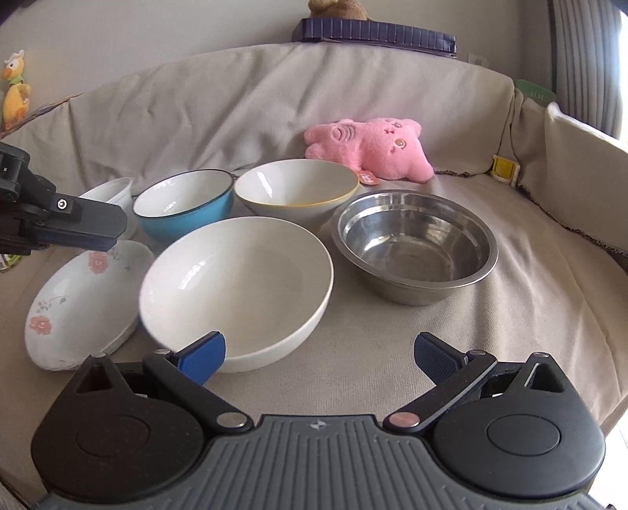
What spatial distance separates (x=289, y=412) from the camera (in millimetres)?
197

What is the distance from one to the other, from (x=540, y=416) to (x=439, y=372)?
0.054 meters

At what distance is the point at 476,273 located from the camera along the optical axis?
0.739 feet

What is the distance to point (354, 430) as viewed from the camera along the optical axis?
0.053m

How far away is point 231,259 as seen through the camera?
273 millimetres

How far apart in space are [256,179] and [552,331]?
0.410m

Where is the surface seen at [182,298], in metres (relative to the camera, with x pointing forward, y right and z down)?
(0.240, -0.121, 0.030)

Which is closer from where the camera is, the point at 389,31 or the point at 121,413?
the point at 121,413

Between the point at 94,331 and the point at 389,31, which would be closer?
the point at 94,331

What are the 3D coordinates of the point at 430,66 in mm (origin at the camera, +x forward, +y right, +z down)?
(505, 248, -439)

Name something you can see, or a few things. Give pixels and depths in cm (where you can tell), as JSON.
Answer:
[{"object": "yellow duck toy", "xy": [13, 93]}, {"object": "cushion", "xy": [580, 157]}, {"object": "yellow-rimmed white bowl", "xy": [294, 188], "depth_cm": 39.7}, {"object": "flowered plate", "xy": [82, 305], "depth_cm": 26.1}, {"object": "steel bowl", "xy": [416, 247], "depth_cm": 33.3}, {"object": "blue bowl", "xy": [184, 208]}]

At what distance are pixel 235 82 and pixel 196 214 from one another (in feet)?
1.178

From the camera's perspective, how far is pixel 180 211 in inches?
14.67

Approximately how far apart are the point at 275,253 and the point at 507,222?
1.220 ft

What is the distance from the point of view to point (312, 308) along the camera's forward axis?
21.2 centimetres

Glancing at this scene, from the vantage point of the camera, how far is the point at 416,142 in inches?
19.44

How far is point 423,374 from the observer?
21.8 cm
